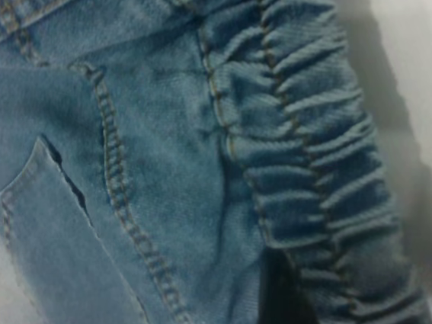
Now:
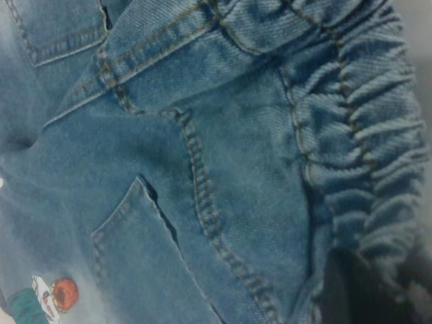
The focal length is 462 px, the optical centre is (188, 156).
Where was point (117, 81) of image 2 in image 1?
[20, 25]
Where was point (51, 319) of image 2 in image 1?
out of view
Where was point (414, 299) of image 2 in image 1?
on the gripper
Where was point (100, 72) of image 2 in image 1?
out of view
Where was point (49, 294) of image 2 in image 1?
out of view
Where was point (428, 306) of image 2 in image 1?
on the gripper
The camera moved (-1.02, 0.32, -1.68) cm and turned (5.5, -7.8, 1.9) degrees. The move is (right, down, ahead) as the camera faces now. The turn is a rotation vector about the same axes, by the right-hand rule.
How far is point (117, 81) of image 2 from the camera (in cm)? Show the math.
Same point in image 1: (20, 25)
Lens distortion: small
With the camera's turn undone = (20, 25) rotated by (-5.5, 7.8, -1.9) degrees = (88, 80)
Parallax in x = 88 - 117 = -29 px
Pixels from centre = 88 - 188 = -100 px
Depth = (focal length · move right - pixels from centre · move ahead) / parallax = (462 · (-1.02) - (-100) · (-1.68)) / (-29) = (-471.24 - 168) / (-29) = -639.24 / (-29) = 22.0 cm
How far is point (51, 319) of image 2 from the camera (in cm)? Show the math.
Same point in image 1: out of view, so can't triangulate
Estimated depth ≈ 42.0 cm
